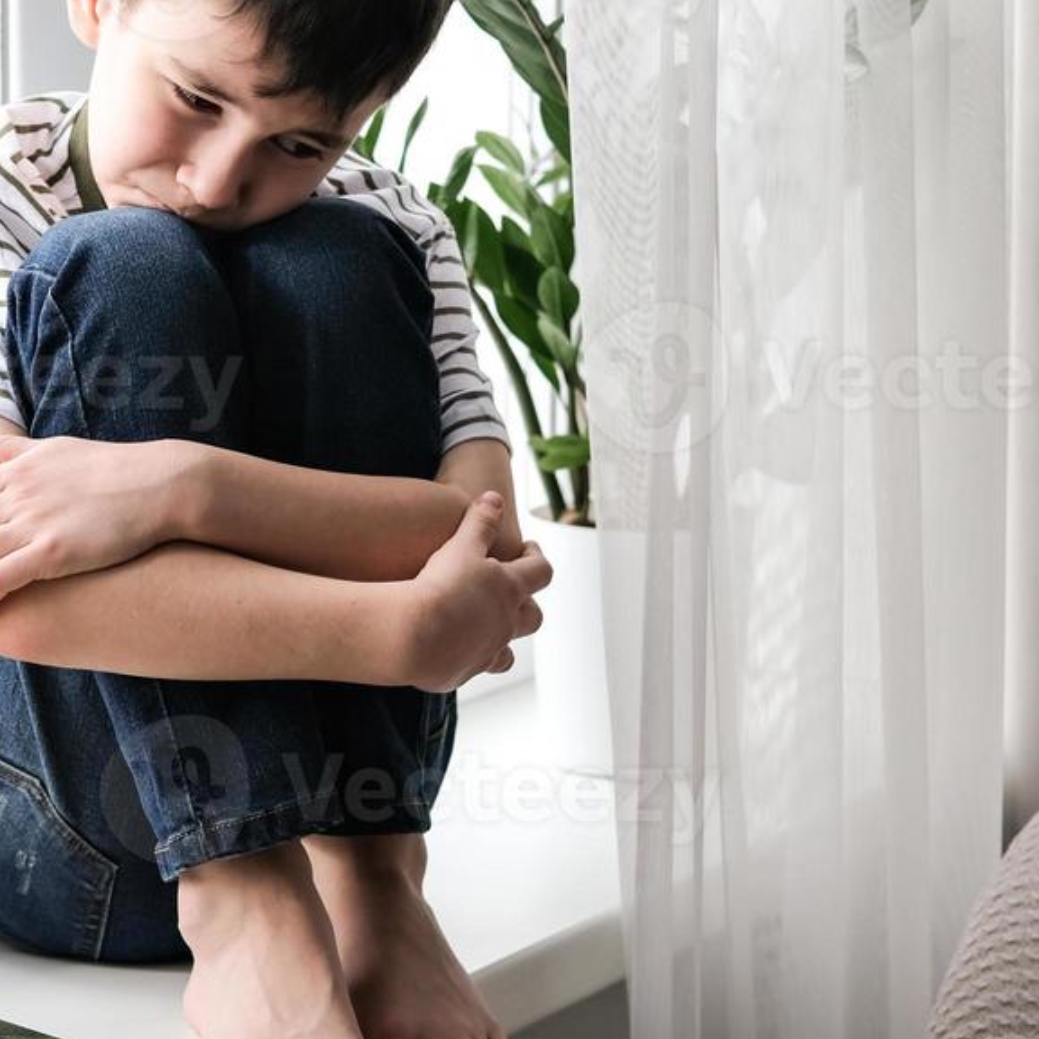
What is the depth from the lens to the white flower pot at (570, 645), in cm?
157.3
